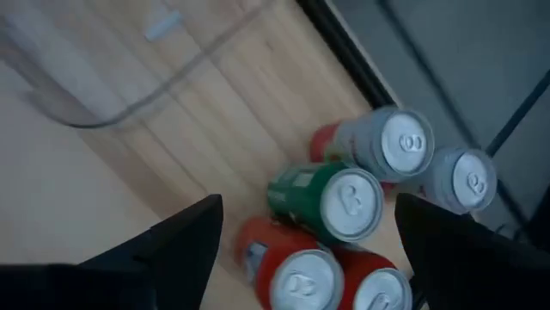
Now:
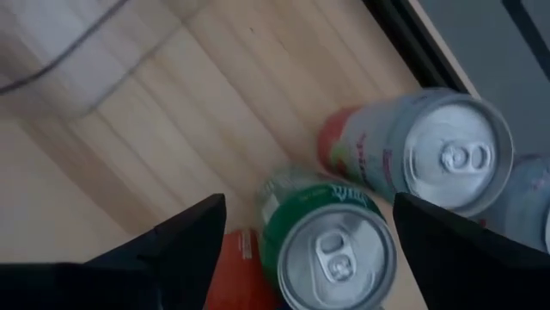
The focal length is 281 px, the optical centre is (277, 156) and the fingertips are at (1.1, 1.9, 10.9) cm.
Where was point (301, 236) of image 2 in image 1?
[333, 187]
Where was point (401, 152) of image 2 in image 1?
[379, 141]
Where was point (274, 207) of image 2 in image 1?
[309, 176]
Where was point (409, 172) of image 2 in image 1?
[385, 152]
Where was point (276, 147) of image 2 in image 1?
[279, 152]
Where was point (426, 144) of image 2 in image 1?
[391, 136]
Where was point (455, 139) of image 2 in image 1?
[405, 133]
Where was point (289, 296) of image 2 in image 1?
[329, 225]
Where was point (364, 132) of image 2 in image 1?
[353, 133]
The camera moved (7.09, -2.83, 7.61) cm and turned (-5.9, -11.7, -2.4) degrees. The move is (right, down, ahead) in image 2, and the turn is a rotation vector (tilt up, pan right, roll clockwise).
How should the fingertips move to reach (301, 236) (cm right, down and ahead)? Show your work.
Same point in image 1: (333, 187)
Lens distortion: small
With the camera's turn undone = (333, 187) rotated by (5.9, 11.7, 2.4) degrees = (395, 163)
Disparity in x = 395 - 301 = 94 px
Pixels from centre = 395 - 277 = 118 px
Depth = (focal length * move right - pixels from centre * move ahead) / disparity = (281 * 7.09 - 118 * 7.61) / 94 = (1992.29 - 897.98) / 94 = 1094.31 / 94 = 11.6 cm
Right of the camera = (x - centre x) * depth / focal length = (301 - 277) * 11.6 / 281 = 1.0 cm
Down from the camera = (y - centre y) * depth / focal length = (236 - 156) * 11.6 / 281 = 3.3 cm
From the fingertips = (right, down, depth) - fingertips = (1.0, 3.3, 11.6) - (1.1, 1.9, 10.9) = (-0.1, 1.4, 0.7) cm
Would closing now pinch that exact spot? maybe
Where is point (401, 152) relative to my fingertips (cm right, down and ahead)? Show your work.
Same point in image 1: (379, 141)
Lens distortion: small
With the camera's turn undone = (379, 141) rotated by (5.9, 11.7, 2.4) degrees = (453, 115)
Disparity in x = 453 - 401 = 52 px
Pixels from centre = 453 - 277 = 176 px
Depth = (focal length * move right - pixels from centre * move ahead) / disparity = (281 * 7.09 - 176 * 7.61) / 52 = (1992.29 - 1339.36) / 52 = 652.93 / 52 = 12.6 cm
Right of the camera = (x - centre x) * depth / focal length = (401 - 277) * 12.6 / 281 = 5.6 cm
Down from the camera = (y - centre y) * depth / focal length = (152 - 156) * 12.6 / 281 = -0.2 cm
From the fingertips = (right, down, depth) - fingertips = (5.6, -0.2, 12.6) - (1.1, 1.9, 10.9) = (4.5, -2.1, 1.7) cm
Would closing now pinch that exact spot? no
